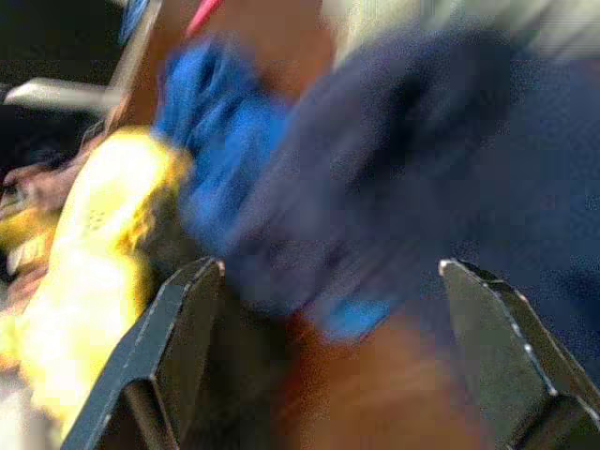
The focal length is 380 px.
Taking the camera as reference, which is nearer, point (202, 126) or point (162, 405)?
point (162, 405)

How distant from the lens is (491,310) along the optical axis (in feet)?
0.275

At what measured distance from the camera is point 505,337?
0.077 meters

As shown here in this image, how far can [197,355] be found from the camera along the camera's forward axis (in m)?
0.087

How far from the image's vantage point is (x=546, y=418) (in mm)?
66

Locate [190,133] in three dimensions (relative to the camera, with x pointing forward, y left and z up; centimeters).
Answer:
(36.1, 10.5, 8.5)

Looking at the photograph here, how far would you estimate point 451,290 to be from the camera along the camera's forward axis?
0.107 meters

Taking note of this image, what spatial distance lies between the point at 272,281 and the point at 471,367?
7.19 inches

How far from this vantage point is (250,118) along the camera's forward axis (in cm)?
31.5

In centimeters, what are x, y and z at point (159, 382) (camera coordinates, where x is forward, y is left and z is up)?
(6.7, 2.5, -2.8)

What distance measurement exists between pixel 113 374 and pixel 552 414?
7.6 centimetres

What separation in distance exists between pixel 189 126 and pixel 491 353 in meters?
0.338

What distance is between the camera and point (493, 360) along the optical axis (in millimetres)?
81

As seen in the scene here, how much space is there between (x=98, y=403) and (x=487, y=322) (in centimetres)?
7.8

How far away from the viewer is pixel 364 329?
0.242 metres

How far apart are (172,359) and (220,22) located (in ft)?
1.529

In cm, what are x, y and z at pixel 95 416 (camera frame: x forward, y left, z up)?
(6.0, 3.3, -3.0)

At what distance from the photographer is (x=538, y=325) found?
0.075m
